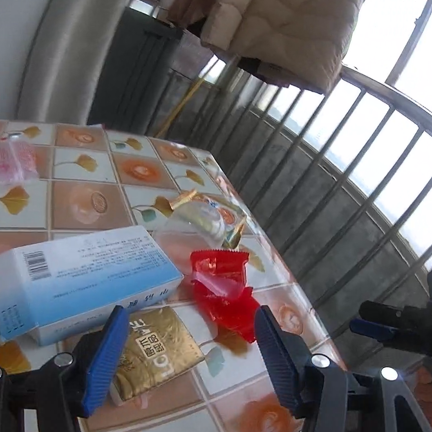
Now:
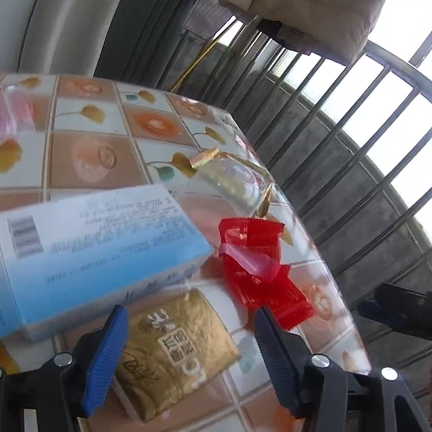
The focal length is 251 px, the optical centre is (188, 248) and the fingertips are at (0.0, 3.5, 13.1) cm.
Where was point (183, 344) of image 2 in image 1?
[155, 344]
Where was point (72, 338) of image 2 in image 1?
[71, 342]
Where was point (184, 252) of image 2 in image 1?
[159, 278]
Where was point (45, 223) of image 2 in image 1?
[52, 256]
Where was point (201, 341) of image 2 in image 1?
[170, 343]
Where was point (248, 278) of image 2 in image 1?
[216, 299]
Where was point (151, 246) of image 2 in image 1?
[132, 274]
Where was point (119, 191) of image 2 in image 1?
[109, 231]
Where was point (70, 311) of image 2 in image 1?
[70, 319]
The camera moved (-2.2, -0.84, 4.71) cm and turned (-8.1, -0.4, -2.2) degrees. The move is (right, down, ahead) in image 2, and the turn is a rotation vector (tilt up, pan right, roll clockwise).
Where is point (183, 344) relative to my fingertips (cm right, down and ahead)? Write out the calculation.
Same point in image 1: (155, 344)
Lens distortion: small
With the camera's turn undone = (155, 344) rotated by (8.1, 0.4, 2.2) degrees = (155, 304)
Shift in y = 304 - 344 = -40 px
Pixels from centre = 304 - 248 = 56 px
Depth = (focal length * move down - pixels from centre * move ahead) / shift = (251 * (-0.84) - 56 * 4.71) / (-40) = (-210.84 - 263.76) / (-40) = -474.6 / (-40) = 11.9 cm
Right of the camera ≈ -0.3 cm
Down from the camera ≈ 4.8 cm
Offset = (right, down, depth) - fingertips = (-0.3, 4.8, 11.9) - (0.0, 3.5, 13.1) = (-0.3, 1.3, -1.2) cm
Between the fingers? yes
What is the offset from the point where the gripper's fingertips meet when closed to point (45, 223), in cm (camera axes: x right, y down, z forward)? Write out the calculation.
Same point in image 1: (52, 256)
Lens distortion: too large to triangulate
Depth ≈ 12.7 cm
Right of the camera ≈ -8.2 cm
Down from the camera ≈ -1.5 cm
Offset = (right, down, depth) - fingertips = (-8.2, -1.5, 12.7) - (0.0, 3.5, 13.1) = (-8.2, -5.0, -0.4) cm
Between the fingers? no
